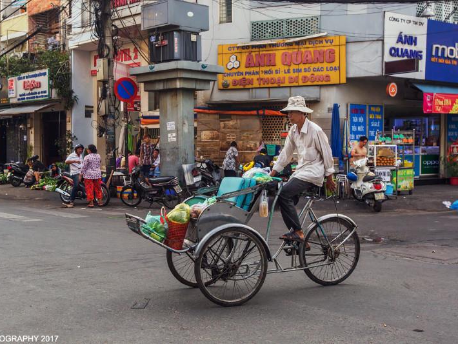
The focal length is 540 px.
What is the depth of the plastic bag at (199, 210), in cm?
518.0
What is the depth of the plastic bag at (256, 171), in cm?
556.2
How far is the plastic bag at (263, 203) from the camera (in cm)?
539.8
